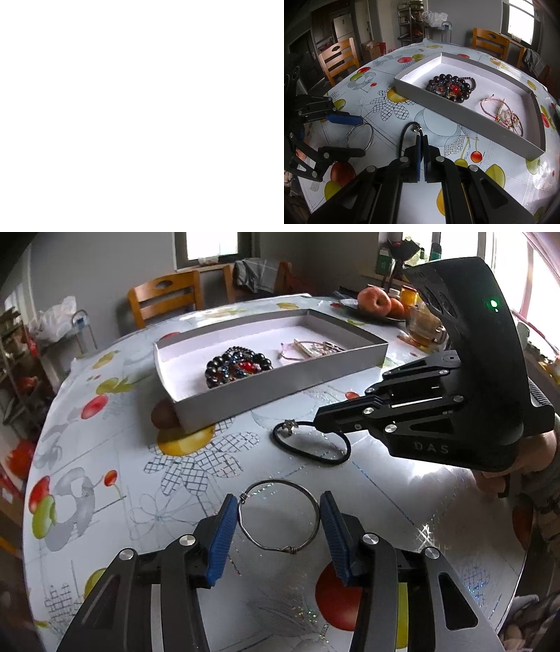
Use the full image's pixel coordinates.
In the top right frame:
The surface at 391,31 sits 1788 millimetres from the camera.
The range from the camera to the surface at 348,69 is 2265 millimetres.
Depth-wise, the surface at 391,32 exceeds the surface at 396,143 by 1675 millimetres.
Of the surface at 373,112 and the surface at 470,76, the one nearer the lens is the surface at 373,112.
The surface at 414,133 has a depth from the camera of 149 millimetres.
